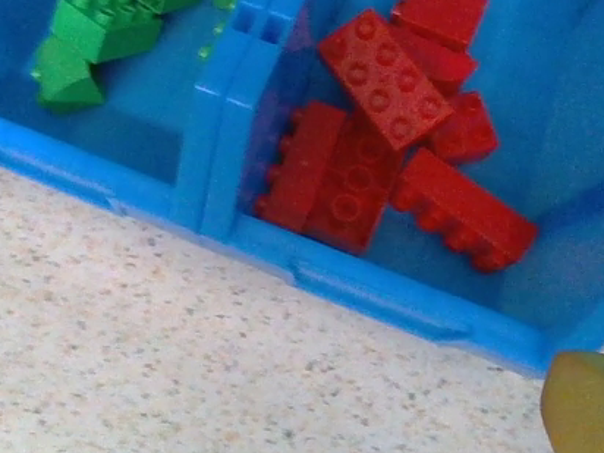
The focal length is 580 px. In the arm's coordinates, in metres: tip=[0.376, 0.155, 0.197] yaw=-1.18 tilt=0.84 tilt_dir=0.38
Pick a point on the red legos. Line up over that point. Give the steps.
Red legos: at (393, 135)
Going straight down, the gripper lands at: (253, 394)
Gap right in the picture ≈ 0.063 m
Gap up in the picture ≈ 0.107 m
Picture right, in the arm's axes = (cos(yaw), sin(yaw)) = (cos(-1.18), sin(-1.18)) = (0.381, -0.925)
Picture up, in the arm's axes = (-sin(yaw), cos(yaw)) = (0.925, 0.381)
Move = gap right × picture right + gap up × picture up = 0.063 × (0.381, -0.925) + 0.107 × (0.925, 0.381) = (0.123, -0.018) m
Goal = tip + move = (0.376, 0.155) + (0.123, -0.018) = (0.499, 0.137) m
Distance to move = √(0.123² + (-0.018)²) = 0.124 m
Lined up before the move (within 0.02 m)? 0.124 ≥ 0.02, so no
